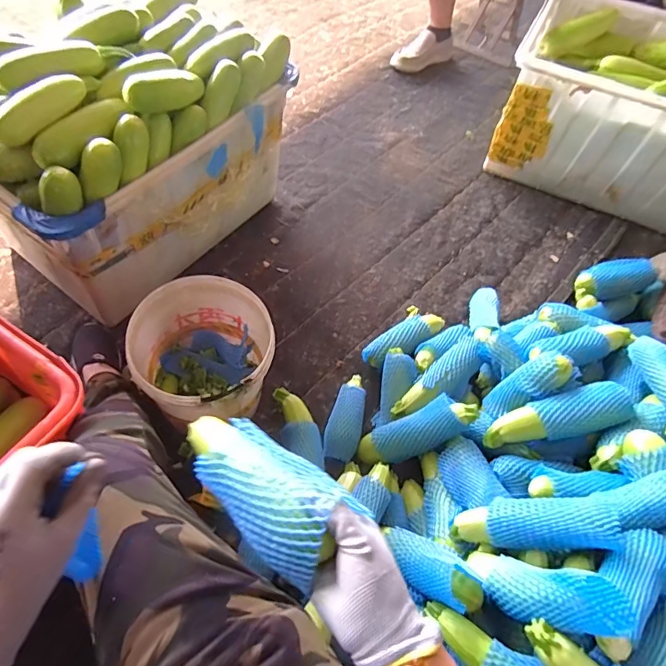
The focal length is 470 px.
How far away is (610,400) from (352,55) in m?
1.538

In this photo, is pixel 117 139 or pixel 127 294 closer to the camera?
pixel 117 139

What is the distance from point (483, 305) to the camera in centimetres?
117.1

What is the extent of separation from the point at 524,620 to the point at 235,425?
0.468 m

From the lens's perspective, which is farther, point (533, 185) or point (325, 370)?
point (533, 185)

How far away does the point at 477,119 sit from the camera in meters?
1.674

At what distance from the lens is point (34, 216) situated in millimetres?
755

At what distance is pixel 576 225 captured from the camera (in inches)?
57.55

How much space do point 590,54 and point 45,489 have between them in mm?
1797

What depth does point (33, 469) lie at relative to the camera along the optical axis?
12.23 inches

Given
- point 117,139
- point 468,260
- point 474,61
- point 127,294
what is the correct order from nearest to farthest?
point 117,139, point 127,294, point 468,260, point 474,61

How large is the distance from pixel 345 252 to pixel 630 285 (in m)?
0.683

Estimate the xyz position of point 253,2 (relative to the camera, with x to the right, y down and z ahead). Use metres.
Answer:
(-0.341, -1.374, 1.974)

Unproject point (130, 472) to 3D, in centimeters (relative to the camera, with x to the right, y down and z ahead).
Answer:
(-23.4, 16.1, 51.7)

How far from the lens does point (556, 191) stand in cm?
150.1

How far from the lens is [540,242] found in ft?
4.622

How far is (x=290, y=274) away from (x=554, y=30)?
1026mm

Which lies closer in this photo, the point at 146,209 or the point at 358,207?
the point at 146,209

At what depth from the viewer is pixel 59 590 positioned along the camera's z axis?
0.645 metres

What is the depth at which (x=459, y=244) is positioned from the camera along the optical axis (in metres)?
1.377

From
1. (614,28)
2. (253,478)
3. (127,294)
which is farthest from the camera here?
(614,28)

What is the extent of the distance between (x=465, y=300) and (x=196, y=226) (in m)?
0.679

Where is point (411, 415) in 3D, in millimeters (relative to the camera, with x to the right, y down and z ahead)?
(147, 161, 936)
